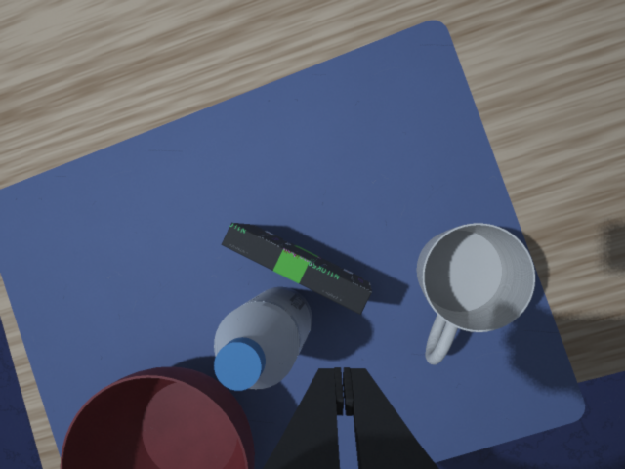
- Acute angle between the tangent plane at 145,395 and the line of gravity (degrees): 40
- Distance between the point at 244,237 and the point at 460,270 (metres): 0.198
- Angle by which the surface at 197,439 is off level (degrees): 0
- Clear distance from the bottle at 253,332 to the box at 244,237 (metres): 0.020
